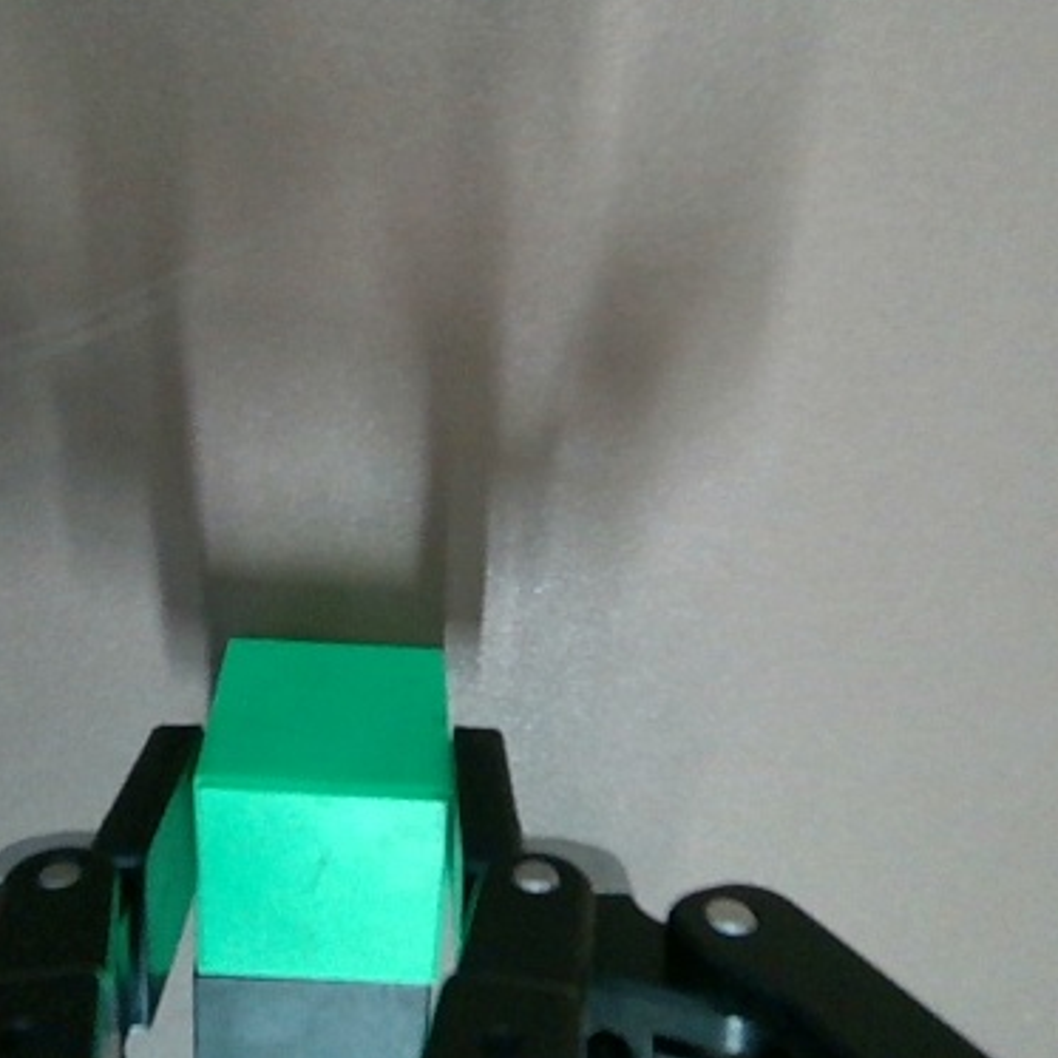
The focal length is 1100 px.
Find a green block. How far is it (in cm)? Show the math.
Location: (324, 772)
Edge pixels: (319, 978), (328, 646)
Size in the image = √((328 − 319)² + (978 − 646)²) = 332 px
Actual size ≈ 4.6 cm
Distance = focal length × actual size ÷ size in the image = 1100 × 4.6 ÷ 332 = 15.2 cm
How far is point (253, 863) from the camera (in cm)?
14.3
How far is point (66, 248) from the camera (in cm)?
15.5
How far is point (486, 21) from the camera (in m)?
0.14
